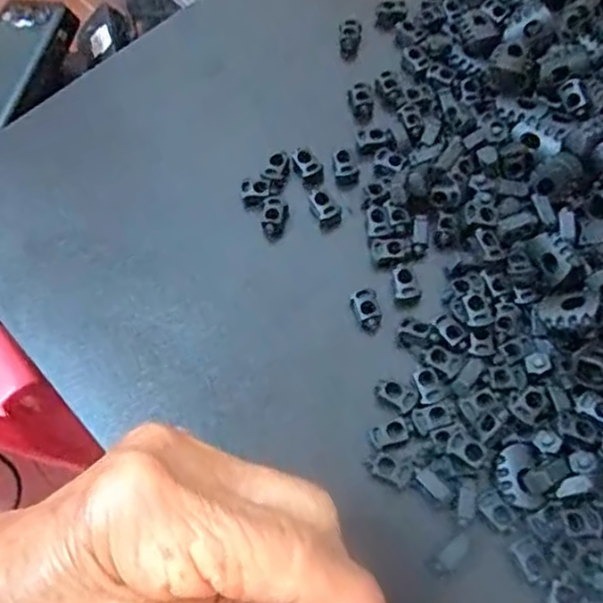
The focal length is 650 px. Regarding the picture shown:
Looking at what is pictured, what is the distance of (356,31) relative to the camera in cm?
31.4

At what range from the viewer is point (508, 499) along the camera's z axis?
0.219 meters

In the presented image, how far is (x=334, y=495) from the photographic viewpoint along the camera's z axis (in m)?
0.226

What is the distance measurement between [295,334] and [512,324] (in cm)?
8.4

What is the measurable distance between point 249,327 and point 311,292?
0.030 metres

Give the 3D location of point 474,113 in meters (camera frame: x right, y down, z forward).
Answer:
(0.075, -0.081, 0.279)

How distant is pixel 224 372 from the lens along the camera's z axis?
255 mm

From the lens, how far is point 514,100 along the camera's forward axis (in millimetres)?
277

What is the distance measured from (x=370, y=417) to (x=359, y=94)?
0.495 feet

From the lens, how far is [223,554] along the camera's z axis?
147 mm

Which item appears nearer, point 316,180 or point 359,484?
point 359,484

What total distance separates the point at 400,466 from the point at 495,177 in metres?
0.123

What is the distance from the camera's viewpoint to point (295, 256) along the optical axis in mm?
274

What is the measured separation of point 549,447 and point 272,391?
0.102 metres

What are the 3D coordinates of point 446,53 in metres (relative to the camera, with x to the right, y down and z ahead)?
(0.068, -0.116, 0.302)

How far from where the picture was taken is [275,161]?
0.920 ft

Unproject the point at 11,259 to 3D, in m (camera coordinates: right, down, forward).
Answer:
(-0.126, -0.018, 0.279)

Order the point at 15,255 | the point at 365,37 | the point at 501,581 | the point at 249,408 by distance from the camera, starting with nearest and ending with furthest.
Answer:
the point at 501,581 < the point at 249,408 < the point at 15,255 < the point at 365,37

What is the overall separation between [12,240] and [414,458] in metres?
0.193

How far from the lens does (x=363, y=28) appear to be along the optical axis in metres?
0.316

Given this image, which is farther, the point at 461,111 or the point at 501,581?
the point at 461,111

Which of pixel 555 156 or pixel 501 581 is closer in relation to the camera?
pixel 501 581

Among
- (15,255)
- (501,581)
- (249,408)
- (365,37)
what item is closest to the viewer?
(501,581)
